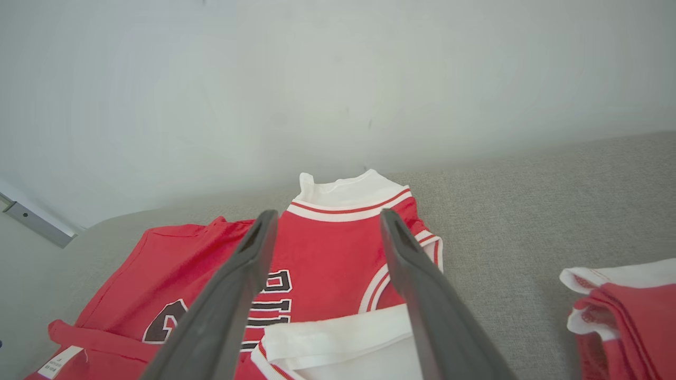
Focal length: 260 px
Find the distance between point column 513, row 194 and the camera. About 25.9 cm from the camera.
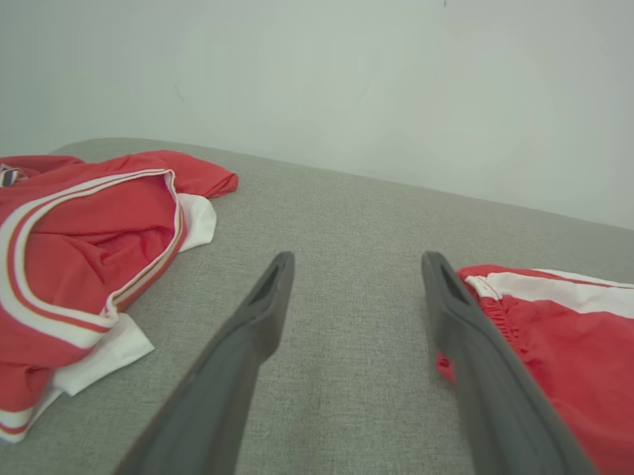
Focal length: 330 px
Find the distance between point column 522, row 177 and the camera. About 61.1 cm from the camera.
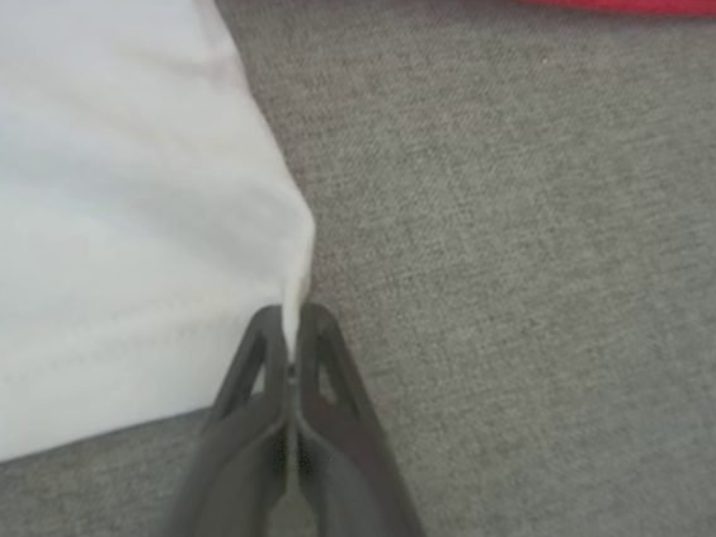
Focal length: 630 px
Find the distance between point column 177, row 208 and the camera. About 9.8 cm from the camera.
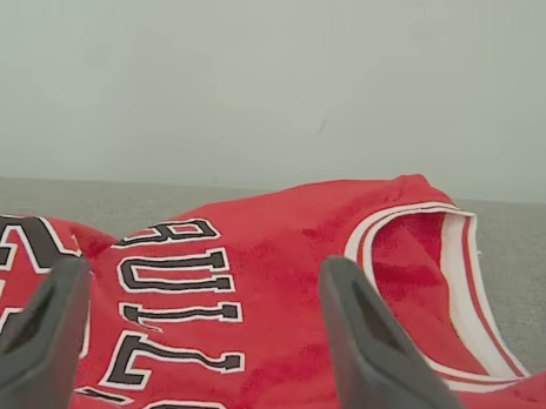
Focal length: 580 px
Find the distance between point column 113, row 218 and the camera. About 40.4 cm from the camera.
